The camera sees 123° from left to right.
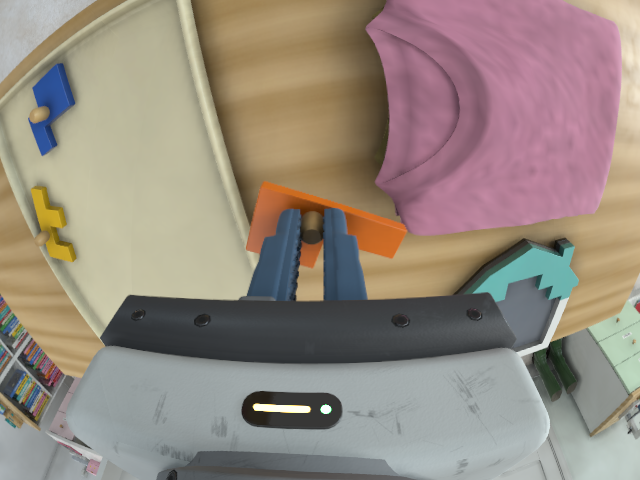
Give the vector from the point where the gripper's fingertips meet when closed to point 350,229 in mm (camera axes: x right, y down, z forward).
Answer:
(21, 2, 5)

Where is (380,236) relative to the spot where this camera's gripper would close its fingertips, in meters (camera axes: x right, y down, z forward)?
(0.039, 0.006, 0.007)

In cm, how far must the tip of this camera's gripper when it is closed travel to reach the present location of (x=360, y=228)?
2.7

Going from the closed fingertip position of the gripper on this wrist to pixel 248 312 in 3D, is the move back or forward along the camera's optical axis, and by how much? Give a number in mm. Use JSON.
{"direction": "back", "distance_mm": 90}

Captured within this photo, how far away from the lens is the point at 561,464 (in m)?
0.997

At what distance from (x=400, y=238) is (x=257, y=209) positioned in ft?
0.275

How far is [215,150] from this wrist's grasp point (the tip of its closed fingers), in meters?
0.092

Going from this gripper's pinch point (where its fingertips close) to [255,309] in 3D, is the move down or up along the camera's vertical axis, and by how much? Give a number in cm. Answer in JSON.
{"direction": "down", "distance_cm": 2.7}

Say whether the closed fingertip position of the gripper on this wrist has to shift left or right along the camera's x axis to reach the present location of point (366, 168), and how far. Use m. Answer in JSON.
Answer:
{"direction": "right", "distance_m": 0.039}

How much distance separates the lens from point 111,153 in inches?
7.99

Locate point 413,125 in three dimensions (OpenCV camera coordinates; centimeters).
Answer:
(5.9, -7.2, 17.3)

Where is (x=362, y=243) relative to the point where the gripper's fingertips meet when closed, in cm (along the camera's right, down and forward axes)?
(2.9, 1.0, 0.9)

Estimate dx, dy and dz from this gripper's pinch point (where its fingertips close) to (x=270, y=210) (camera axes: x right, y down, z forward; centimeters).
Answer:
(-2.3, -0.8, -0.1)

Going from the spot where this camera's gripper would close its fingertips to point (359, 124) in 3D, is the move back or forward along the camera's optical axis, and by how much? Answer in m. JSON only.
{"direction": "forward", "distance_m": 0.037}

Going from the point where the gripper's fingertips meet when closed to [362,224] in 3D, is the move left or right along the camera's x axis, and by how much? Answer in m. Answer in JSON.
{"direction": "right", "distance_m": 0.028}

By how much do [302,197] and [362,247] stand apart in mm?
46

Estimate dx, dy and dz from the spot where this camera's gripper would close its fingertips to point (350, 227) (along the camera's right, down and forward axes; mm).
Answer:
(21, 1, 4)

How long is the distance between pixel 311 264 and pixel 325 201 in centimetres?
4.1

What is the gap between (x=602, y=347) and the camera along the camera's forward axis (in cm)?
111.3

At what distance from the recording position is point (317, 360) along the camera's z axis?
0.204 ft
